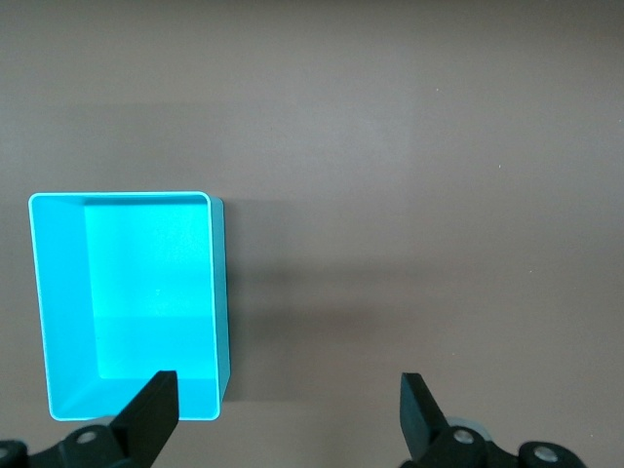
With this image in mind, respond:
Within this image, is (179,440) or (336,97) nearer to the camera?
(336,97)

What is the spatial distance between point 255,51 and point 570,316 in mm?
656

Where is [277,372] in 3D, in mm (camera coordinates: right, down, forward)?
(-63, 225, 631)

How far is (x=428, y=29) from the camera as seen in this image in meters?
0.561

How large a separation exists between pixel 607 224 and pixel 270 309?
556 millimetres

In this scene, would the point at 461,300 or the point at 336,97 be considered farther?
the point at 461,300

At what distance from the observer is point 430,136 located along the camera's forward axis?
0.581m

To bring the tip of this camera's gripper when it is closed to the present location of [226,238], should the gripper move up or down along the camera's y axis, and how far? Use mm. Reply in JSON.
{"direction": "up", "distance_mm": 62}

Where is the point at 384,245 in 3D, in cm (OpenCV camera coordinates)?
(11.1, 1.1, 60.3)

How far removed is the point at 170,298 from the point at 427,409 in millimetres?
566

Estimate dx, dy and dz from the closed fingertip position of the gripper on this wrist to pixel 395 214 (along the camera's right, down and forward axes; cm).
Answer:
(13.7, -10.0, 43.2)

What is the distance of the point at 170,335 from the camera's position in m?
0.621

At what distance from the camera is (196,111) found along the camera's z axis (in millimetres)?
579

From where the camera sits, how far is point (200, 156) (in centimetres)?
58.7

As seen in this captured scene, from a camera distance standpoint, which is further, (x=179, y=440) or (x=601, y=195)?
(x=179, y=440)

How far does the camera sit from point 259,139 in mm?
584

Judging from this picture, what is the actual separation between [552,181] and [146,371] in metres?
0.726

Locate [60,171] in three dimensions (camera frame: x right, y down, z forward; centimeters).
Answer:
(-40.1, -10.6, 59.1)

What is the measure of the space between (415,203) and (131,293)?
481 millimetres

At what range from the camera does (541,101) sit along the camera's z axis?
0.573 meters

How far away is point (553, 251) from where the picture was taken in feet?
1.974

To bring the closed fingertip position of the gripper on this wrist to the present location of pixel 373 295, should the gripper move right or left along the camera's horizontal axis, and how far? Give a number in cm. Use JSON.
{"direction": "right", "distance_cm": 10.6}

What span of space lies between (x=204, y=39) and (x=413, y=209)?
412mm

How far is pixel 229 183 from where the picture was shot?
1.942 feet

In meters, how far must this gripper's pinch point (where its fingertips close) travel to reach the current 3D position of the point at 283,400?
0.520
